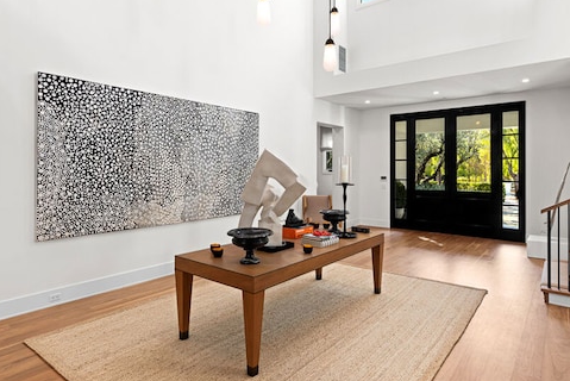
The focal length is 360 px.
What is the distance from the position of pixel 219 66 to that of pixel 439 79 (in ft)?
10.3

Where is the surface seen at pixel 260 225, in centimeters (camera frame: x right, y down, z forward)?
(-21, 28, 292)

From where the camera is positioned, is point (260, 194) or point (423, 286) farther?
point (423, 286)

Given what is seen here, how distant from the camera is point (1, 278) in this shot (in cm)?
293

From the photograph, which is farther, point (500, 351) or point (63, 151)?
point (63, 151)

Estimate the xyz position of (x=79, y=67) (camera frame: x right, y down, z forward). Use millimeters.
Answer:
(-1960, -1174, 3307)

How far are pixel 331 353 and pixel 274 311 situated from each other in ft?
2.52

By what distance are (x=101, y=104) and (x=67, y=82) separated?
345 millimetres

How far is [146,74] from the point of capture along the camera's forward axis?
3857mm

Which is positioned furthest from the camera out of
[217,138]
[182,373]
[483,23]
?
[483,23]

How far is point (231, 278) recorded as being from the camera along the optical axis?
2225 millimetres

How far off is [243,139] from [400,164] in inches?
151

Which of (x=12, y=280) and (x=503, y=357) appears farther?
(x=12, y=280)

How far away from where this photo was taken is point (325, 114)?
268 inches

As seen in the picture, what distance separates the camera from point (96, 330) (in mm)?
2704

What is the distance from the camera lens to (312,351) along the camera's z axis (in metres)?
2.42

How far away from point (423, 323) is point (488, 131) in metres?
4.81

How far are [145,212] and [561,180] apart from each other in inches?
241

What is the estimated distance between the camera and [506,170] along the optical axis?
6.27m

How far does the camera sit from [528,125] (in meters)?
6.00

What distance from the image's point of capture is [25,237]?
3.05m

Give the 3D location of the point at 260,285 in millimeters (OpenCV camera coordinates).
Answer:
(-149, 546, 2118)

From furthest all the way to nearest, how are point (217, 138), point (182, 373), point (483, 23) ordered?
point (483, 23)
point (217, 138)
point (182, 373)
